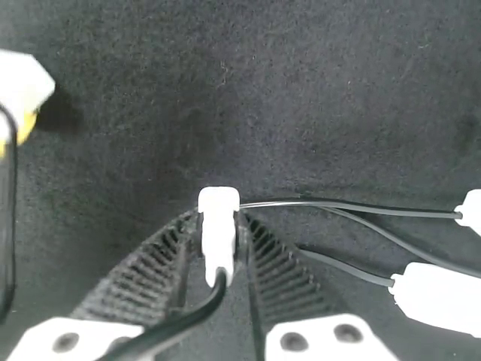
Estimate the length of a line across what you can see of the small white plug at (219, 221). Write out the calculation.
True size ≈ 3.1 cm
Endpoints: (219, 186), (219, 268)
Size in pixels = 268 - 186 = 82 px
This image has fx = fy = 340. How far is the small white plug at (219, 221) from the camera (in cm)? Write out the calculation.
Distance from the camera = focal length * true size / size in pixels = 340 * 3.1 / 82 = 12.9 cm
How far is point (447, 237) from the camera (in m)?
0.196
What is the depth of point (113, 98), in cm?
18.7
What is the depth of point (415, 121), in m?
0.182
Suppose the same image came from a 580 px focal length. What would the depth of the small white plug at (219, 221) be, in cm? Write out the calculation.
Distance from the camera = focal length * true size / size in pixels = 580 * 3.1 / 82 = 21.9 cm
